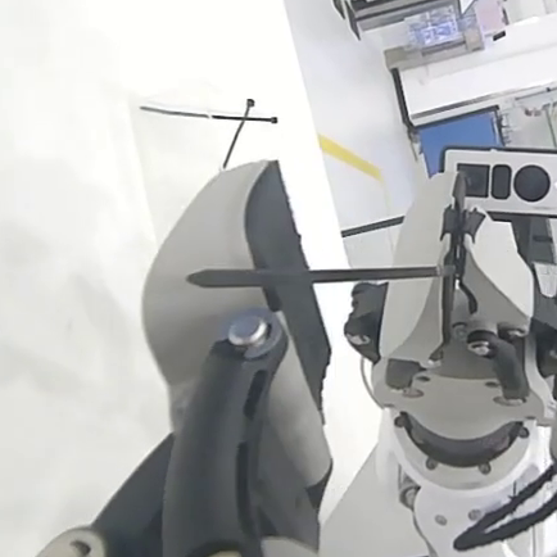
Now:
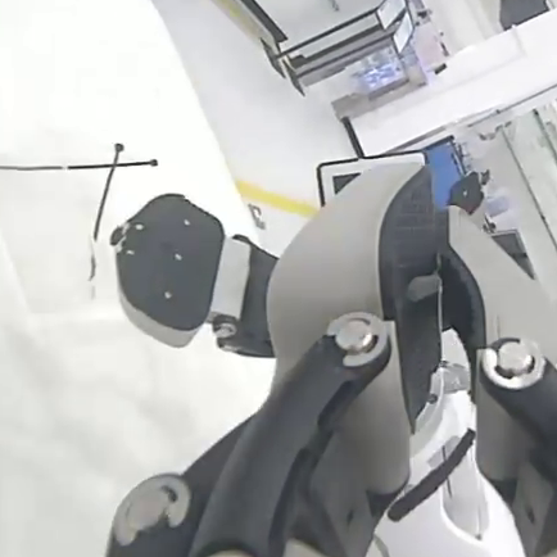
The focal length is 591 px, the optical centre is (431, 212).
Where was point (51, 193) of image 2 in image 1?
[178, 138]
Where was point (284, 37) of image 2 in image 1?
out of view
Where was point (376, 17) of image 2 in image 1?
out of view
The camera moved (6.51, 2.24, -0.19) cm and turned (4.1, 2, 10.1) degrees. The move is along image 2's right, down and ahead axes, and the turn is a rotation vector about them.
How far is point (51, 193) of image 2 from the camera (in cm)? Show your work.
Same point in image 1: (178, 138)
Lens distortion: small
With the camera's turn undone = (178, 138) rotated by (-4.1, -2, -10.1) degrees = (149, 227)
Shift in x = 149 - 51 = 98 px
Pixels from centre = 149 - 431 = -282 px
Depth = (focal length · move right - pixels from centre · move ahead) / shift = (591 · 6.51 - (-282) · (-0.19)) / 98 = (3847.41 - 53.58) / 98 = 3793.83 / 98 = 38.7 cm
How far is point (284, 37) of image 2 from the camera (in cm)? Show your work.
Same point in image 1: out of view, so can't triangulate
Depth by eye ≈ 409.3 cm
